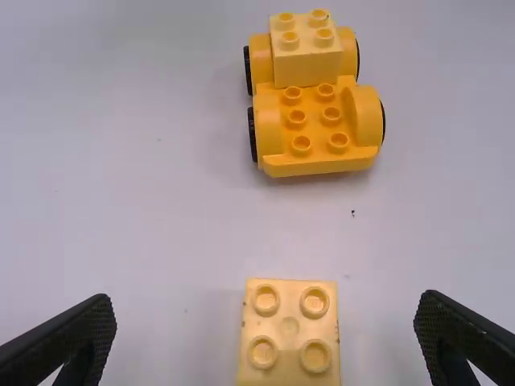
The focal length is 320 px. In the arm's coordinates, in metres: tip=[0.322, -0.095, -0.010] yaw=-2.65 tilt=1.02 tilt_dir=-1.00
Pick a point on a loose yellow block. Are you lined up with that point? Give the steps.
Loose yellow block: at (289, 342)
Where the gripper would land, going straight down: (269, 315)
Gap right in the image ≈ 0.006 m
Gap up in the image ≈ -0.008 m
Image right, in the arm's axes = (cos(yaw), sin(yaw)) = (cos(-2.65), sin(-2.65)) = (-0.882, -0.472)
Image up, in the arm's axes = (-sin(yaw), cos(yaw)) = (0.472, -0.882)
Move = gap right × image right + gap up × image up = 0.006 × (-0.882, -0.472) + (-0.008) × (0.472, -0.882) = (-0.009, 0.004) m
New position = tip + move = (0.322, -0.095) + (-0.009, 0.004) = (0.313, -0.091) m
Distance to move = √((-0.009)² + 0.004²) = 0.010 m
Lined up (within 0.02 m)? 0.010 < 0.02, so yes
